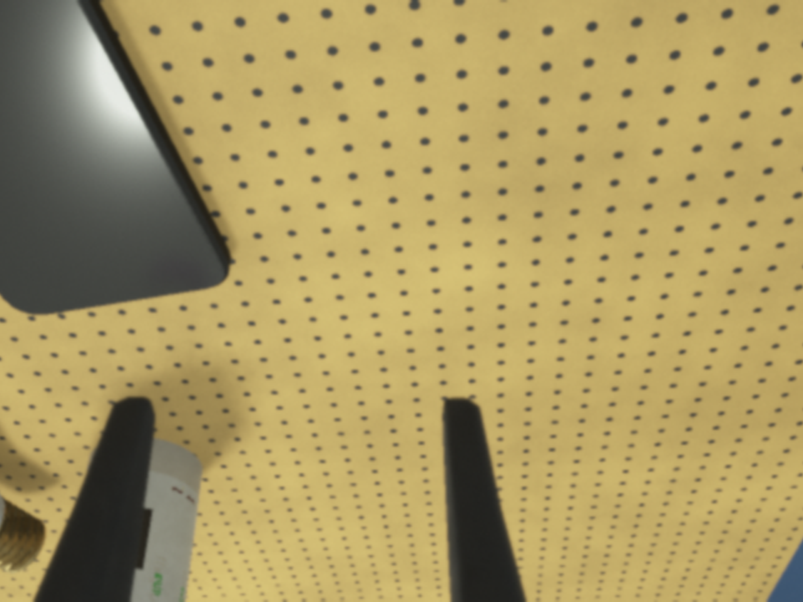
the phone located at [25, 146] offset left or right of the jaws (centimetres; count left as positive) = +8.1
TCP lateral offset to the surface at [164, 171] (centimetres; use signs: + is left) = +4.5
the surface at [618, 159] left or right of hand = right
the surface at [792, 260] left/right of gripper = right
